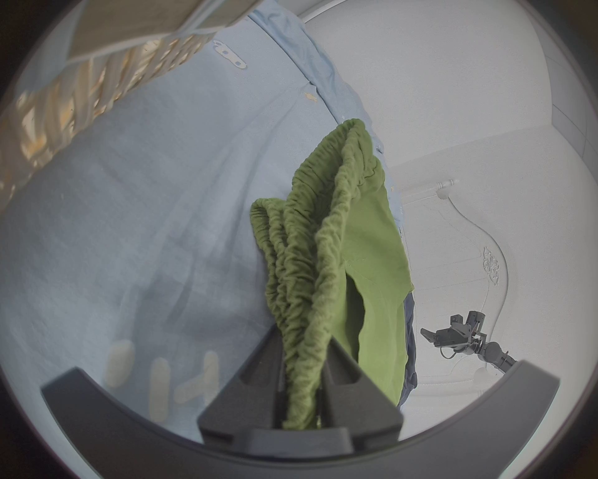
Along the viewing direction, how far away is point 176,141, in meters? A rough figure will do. Looks like 0.06 m.
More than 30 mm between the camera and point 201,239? yes
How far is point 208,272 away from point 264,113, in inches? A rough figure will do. Best guess: 5 in.
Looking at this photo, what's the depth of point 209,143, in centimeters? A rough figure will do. Somewhere near 7 cm.
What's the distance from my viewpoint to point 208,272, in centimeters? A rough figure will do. 6 cm.
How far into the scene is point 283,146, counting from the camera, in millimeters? About 132 mm from the camera.
